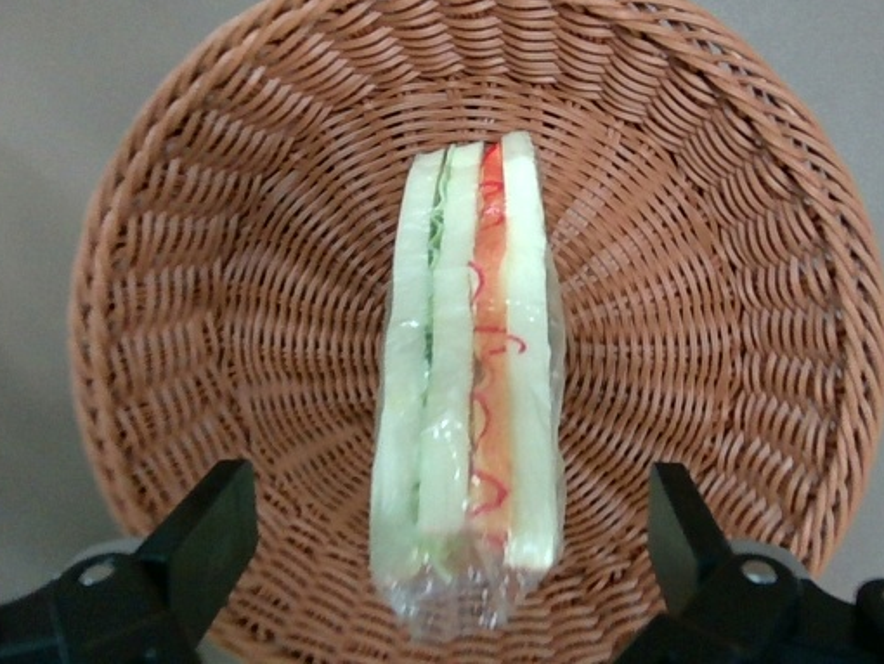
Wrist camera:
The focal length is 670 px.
What is the basket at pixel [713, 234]'s position relative to the fingertips, in the tool frame?
=> Right 3.8 inches, up 1.7 inches, forward 4.7 inches.
